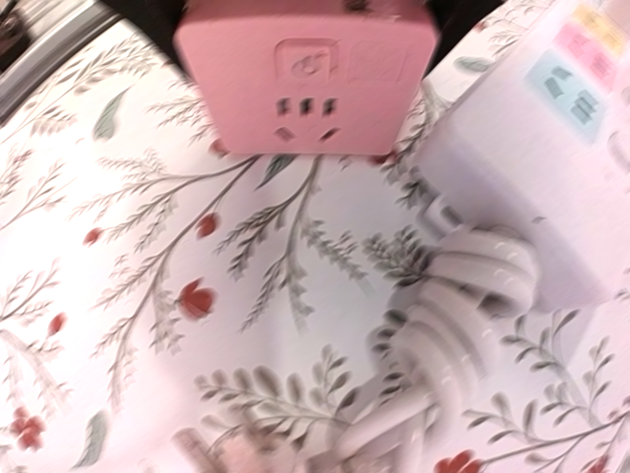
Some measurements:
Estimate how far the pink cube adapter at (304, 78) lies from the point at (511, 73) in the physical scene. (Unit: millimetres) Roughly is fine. About 73mm apart.
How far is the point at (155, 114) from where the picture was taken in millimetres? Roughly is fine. Somewhere near 121mm.
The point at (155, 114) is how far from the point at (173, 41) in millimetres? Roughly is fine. Just about 64mm.
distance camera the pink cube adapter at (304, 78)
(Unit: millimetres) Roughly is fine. Looks like 74mm.
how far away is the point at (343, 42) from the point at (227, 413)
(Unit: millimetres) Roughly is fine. Roughly 106mm.
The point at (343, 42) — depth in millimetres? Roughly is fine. It's 64mm away.
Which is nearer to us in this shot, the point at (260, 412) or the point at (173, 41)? I'd say the point at (173, 41).
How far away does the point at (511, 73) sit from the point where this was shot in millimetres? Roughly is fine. 91mm or so.
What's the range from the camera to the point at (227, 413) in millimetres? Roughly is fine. 92mm from the camera.
